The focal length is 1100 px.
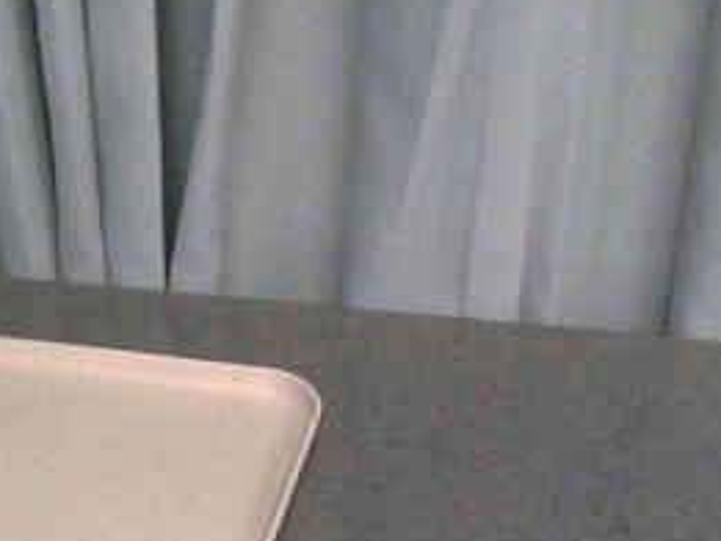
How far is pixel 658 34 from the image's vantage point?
0.585 meters

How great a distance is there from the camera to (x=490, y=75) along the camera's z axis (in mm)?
575

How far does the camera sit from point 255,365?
585mm

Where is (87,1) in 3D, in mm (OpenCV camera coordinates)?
(-148, -144, 606)

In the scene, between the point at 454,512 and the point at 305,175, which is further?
the point at 305,175

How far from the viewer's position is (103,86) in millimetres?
625

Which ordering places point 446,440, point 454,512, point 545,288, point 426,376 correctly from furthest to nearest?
point 545,288, point 426,376, point 446,440, point 454,512

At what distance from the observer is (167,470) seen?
1.689ft

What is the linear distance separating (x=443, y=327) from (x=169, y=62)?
0.711 ft

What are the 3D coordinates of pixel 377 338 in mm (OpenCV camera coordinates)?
(9, 40, 639)

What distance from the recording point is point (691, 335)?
0.635 metres

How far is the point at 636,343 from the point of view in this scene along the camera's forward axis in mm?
639

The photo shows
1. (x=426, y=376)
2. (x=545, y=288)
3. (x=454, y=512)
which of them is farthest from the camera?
(x=545, y=288)

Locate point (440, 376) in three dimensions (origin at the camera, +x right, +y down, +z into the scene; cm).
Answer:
(4.3, 5.9, 60.2)

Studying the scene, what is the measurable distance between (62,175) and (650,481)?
1.240ft

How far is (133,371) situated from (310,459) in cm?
12.4

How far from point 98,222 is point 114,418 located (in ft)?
0.520

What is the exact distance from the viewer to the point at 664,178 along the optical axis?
2.030ft

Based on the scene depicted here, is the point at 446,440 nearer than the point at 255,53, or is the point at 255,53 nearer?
the point at 446,440

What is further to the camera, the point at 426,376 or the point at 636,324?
the point at 636,324

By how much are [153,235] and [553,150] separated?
0.787ft

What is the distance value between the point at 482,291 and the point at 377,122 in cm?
11.5

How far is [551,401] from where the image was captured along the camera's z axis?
0.580 meters
